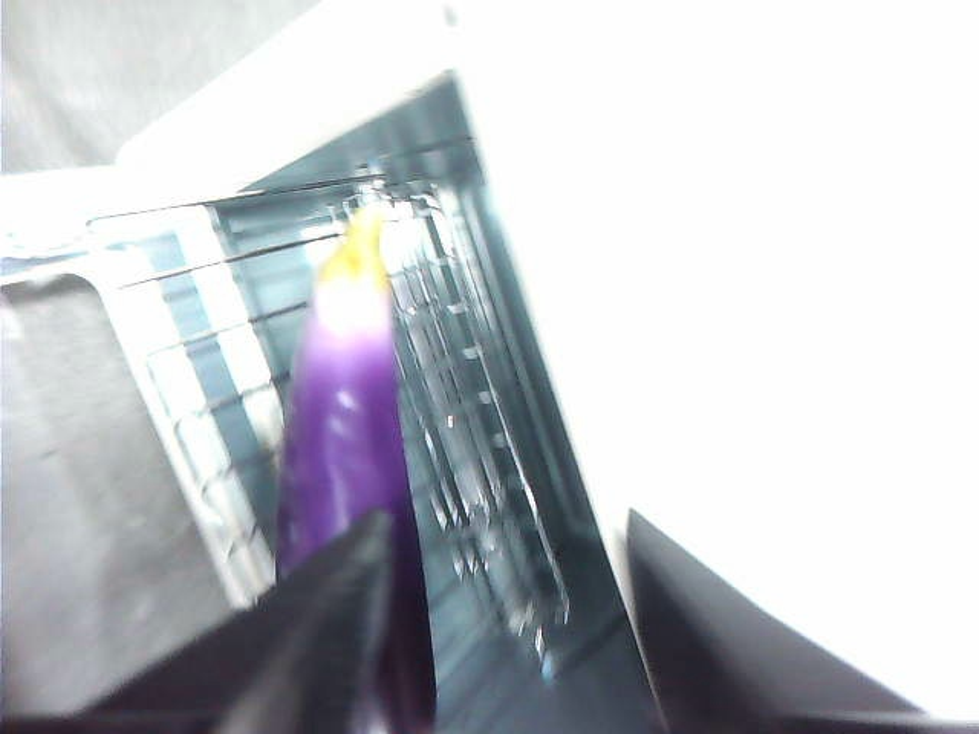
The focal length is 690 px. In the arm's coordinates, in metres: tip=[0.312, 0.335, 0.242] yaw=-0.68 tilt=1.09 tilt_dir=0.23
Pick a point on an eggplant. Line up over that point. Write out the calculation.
Eggplant: at (344, 470)
Going straight down, the gripper lands at: (45, 594)
Gap right in the image ~ -0.021 m, after correcting for the viewing angle (in raw pixels, the point is right of the landing spot)
Gap up in the image ~ 0.010 m
Image right, in the arm's axes = (cos(yaw), sin(yaw)) = (cos(-0.68), sin(-0.68)) = (0.778, -0.629)
Image up, in the arm's axes = (-sin(yaw), cos(yaw)) = (0.629, 0.778)
Move = gap right * image right + gap up * image up = -0.021 * (0.778, -0.629) + 0.010 * (0.629, 0.778) = (-0.010, 0.021) m
New position = tip + move = (0.312, 0.335) + (-0.010, 0.021) = (0.302, 0.356) m
Length of the move = sqrt((-0.010)**2 + 0.021**2) = 0.023 m
Already lined up (within 0.02 m)? 0.023 >= 0.02, so no
